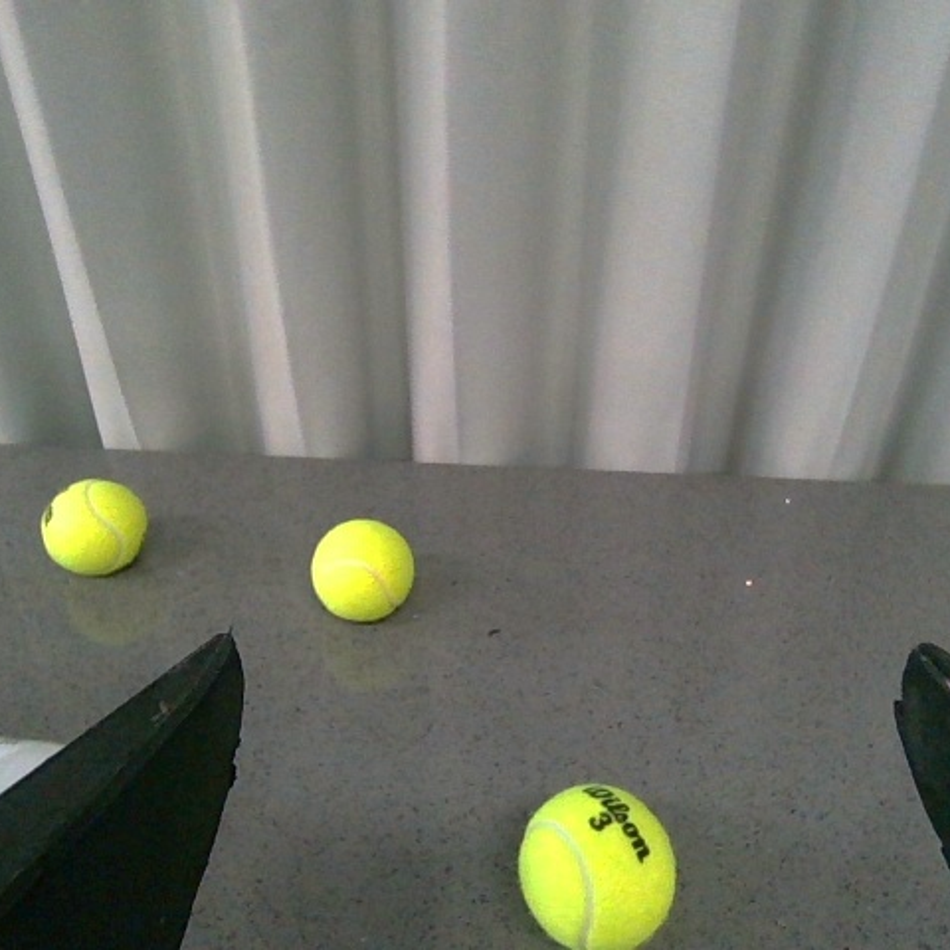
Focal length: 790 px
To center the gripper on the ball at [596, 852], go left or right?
right

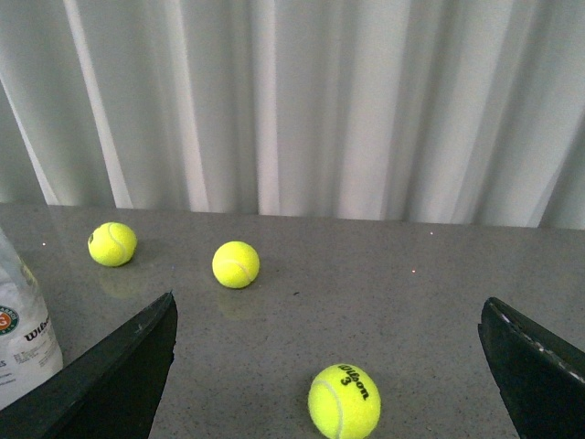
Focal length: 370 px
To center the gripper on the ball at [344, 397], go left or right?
right

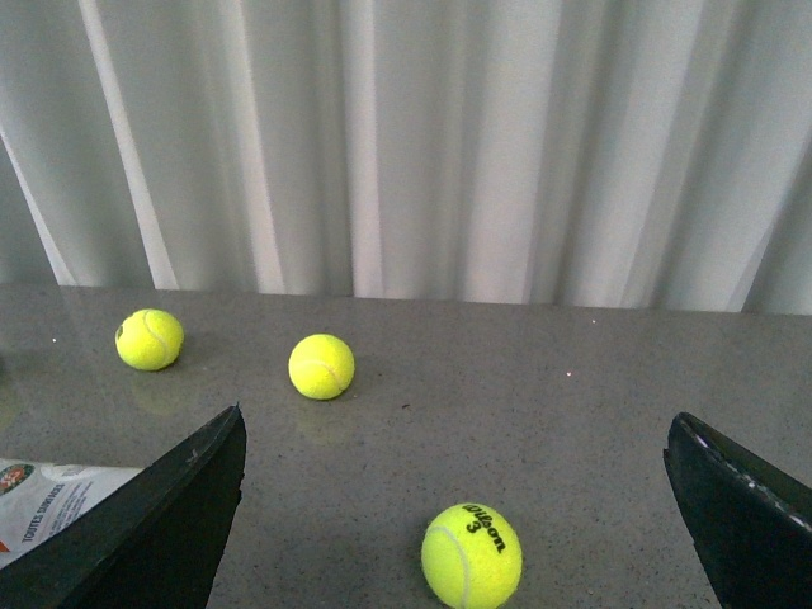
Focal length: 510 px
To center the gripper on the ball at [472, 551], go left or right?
right

